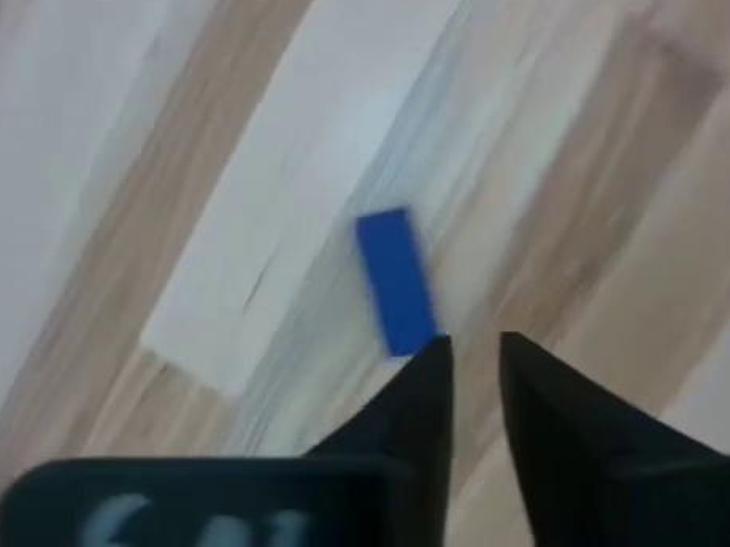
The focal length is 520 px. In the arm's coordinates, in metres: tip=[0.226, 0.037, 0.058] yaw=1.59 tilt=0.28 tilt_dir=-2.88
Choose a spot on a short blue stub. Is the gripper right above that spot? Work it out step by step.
Short blue stub: pixel (395, 281)
Spot straight below the gripper: (469, 306)
Gap right in the image ≈ -0.026 m
Gap up in the image ≈ 0.008 m
Image right, in the arm's axes = (cos(yaw), sin(yaw)) = (cos(1.59), sin(1.59)) = (-0.019, 1.000)
Image up, in the arm's axes = (-sin(yaw), cos(yaw)) = (-1.000, -0.019)
Move = gap right · image right + gap up · image up = -0.026 · (-0.019, 1.000) + 0.008 · (-1.000, -0.019) = (-0.008, -0.026) m
Target = tip + move = (0.226, 0.037) + (-0.008, -0.026) = (0.218, 0.011) m
Distance to move = √((-0.008)² + (-0.026)²) = 0.027 m
Lined up (within 0.02 m)? 0.027 ≥ 0.02, so no
